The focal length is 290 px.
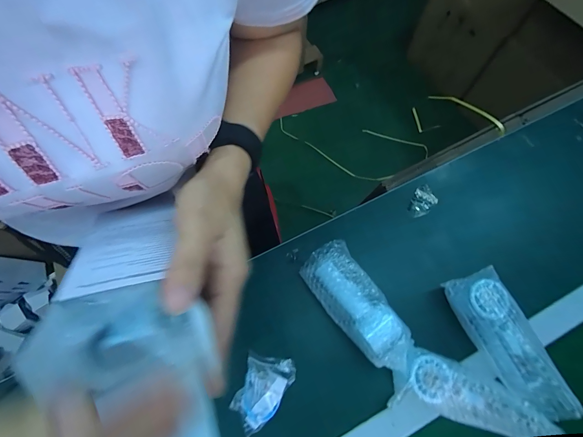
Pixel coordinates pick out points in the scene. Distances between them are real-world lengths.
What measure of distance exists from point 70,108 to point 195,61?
0.244ft

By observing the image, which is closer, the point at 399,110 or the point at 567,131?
the point at 567,131

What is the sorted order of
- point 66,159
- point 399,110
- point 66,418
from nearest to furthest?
1. point 66,418
2. point 66,159
3. point 399,110

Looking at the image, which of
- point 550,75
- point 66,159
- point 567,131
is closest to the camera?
point 66,159

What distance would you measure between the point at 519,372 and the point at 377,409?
0.201 metres

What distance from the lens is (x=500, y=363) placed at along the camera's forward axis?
1.438 feet

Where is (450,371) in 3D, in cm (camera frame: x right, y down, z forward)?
(21.2, 20.5, 40.8)

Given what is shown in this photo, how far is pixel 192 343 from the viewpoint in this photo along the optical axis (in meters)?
0.198

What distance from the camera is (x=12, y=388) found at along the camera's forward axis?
126 millimetres

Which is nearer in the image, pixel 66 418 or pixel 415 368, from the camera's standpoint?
pixel 66 418

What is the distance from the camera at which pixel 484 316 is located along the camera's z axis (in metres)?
0.447

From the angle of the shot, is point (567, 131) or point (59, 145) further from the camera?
point (567, 131)

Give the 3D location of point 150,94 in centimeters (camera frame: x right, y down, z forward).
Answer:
(-7.9, -6.9, 15.6)

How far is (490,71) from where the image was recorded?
1.348 m

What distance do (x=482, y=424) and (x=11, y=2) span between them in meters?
0.597

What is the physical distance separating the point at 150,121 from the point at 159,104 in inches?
0.45

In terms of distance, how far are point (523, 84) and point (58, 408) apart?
5.353 feet

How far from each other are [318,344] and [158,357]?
35.3cm

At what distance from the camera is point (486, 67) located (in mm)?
1362

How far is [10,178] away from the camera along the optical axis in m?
0.151

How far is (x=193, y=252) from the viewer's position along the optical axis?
175mm

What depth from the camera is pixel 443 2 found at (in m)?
1.415

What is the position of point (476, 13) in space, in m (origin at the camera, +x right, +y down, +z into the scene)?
(0.811, -0.903, 1.300)
